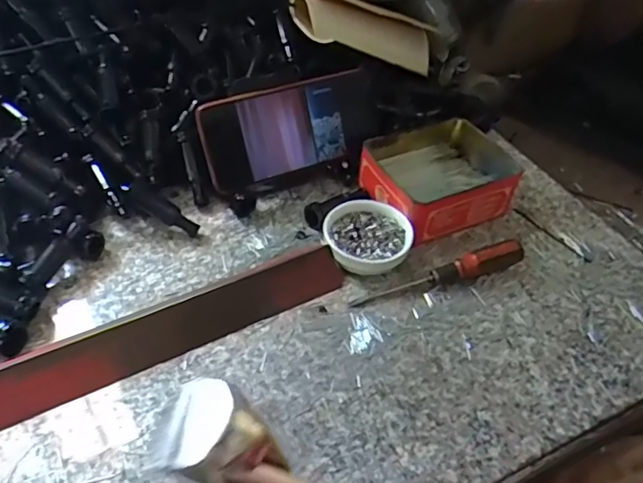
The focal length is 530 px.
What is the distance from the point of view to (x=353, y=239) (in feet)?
1.484

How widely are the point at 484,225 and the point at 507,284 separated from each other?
0.077 metres

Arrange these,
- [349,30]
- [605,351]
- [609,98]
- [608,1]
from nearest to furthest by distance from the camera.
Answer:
[605,351] < [349,30] < [609,98] < [608,1]

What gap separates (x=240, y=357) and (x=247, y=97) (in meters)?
0.222

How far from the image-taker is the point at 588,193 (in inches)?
23.10

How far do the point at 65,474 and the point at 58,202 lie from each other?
0.213 metres

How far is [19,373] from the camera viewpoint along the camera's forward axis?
0.338 metres

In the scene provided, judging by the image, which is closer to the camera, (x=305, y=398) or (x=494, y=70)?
(x=305, y=398)

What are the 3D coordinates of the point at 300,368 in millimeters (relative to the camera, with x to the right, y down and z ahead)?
(-15, 90, 379)

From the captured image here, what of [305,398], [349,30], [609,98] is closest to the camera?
[305,398]

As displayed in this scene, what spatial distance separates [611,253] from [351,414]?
0.964 ft

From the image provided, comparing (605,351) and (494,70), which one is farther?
(494,70)

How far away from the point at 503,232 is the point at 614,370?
0.504 ft

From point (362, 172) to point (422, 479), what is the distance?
0.912 feet

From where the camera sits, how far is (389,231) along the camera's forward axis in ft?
1.487

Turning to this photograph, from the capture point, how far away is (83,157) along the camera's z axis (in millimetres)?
480

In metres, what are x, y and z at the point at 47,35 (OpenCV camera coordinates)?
(-0.256, -0.192, 0.497)

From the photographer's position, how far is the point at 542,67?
0.780 metres

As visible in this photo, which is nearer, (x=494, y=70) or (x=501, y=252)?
(x=501, y=252)

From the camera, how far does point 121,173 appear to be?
0.470m

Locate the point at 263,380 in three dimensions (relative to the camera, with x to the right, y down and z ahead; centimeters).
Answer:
(-4.1, 9.7, 37.1)

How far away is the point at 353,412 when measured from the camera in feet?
1.174

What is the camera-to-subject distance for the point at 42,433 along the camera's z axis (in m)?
0.336
